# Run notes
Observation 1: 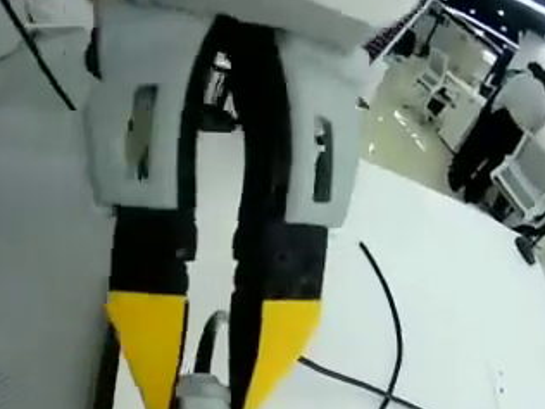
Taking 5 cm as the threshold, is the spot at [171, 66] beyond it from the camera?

Yes.

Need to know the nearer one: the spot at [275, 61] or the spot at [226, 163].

The spot at [275, 61].

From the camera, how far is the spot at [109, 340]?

30.1 cm.

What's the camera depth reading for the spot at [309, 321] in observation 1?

10.7 cm.

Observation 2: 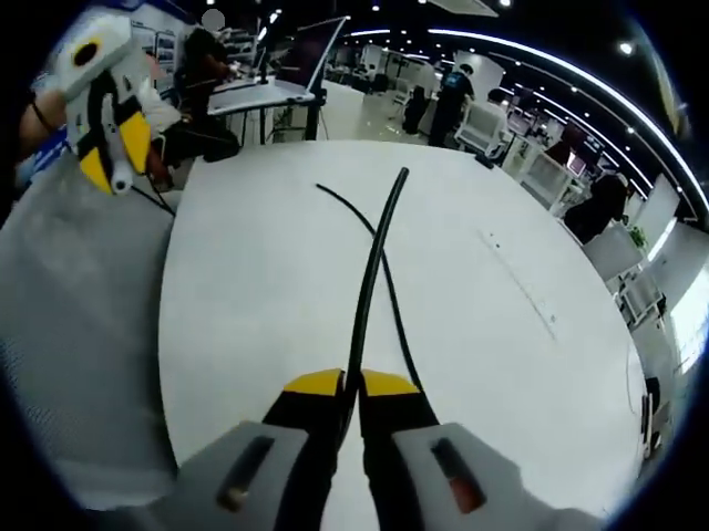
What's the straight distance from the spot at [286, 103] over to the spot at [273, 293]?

46.3 cm.

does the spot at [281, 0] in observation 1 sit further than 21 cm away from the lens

No.

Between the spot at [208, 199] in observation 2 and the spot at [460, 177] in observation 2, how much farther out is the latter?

26.7 cm.

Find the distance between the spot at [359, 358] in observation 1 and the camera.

39.7 cm.

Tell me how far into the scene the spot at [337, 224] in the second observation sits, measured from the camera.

37.3 cm.

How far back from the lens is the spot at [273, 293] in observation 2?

26.9 cm.

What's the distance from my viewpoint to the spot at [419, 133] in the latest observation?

363.6 cm.

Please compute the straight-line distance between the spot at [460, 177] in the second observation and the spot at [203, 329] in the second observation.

73.9 cm.

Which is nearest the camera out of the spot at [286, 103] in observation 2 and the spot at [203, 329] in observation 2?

The spot at [203, 329] in observation 2.

